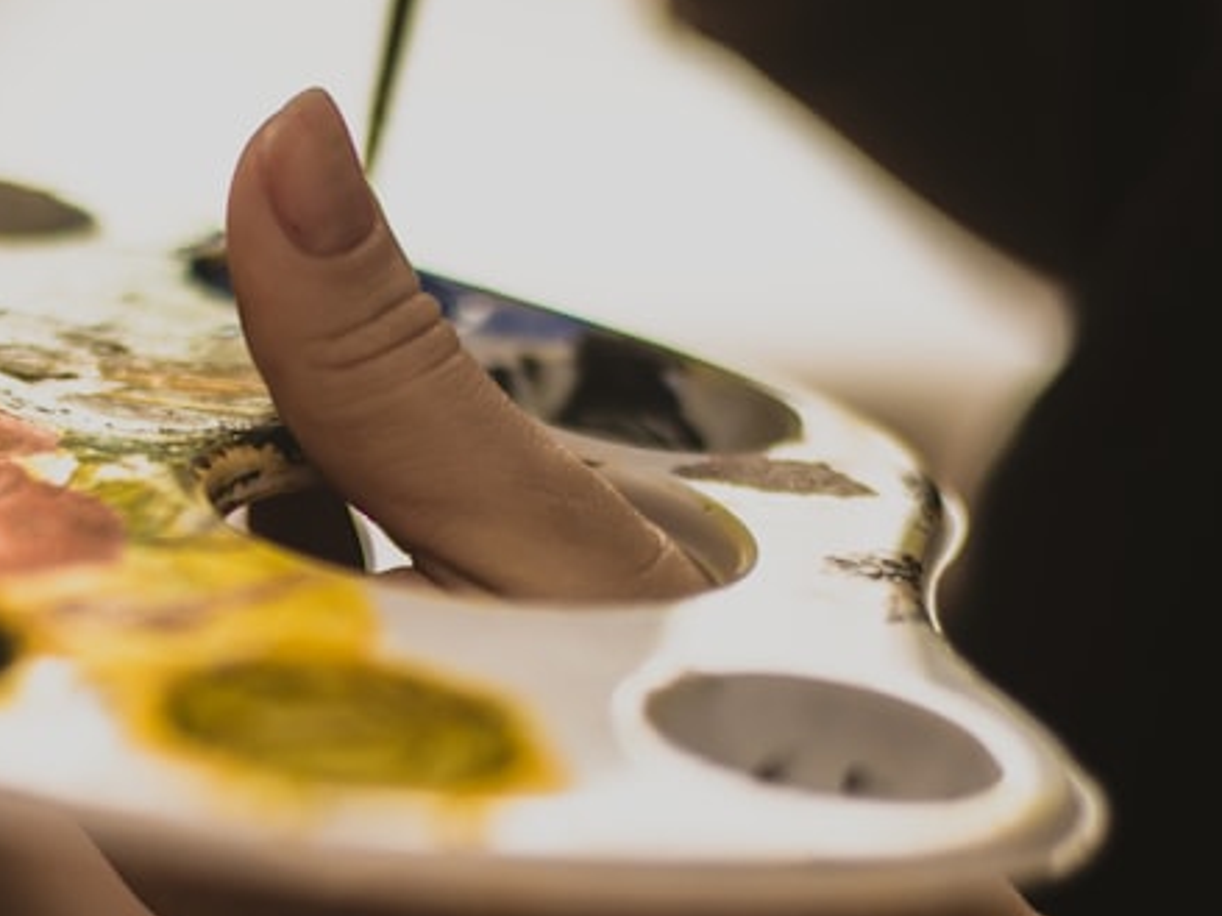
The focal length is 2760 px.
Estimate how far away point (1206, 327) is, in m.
0.412
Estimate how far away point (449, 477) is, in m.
0.309
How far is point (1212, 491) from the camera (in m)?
0.399
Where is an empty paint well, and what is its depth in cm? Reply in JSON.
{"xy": [822, 736], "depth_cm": 28.6}
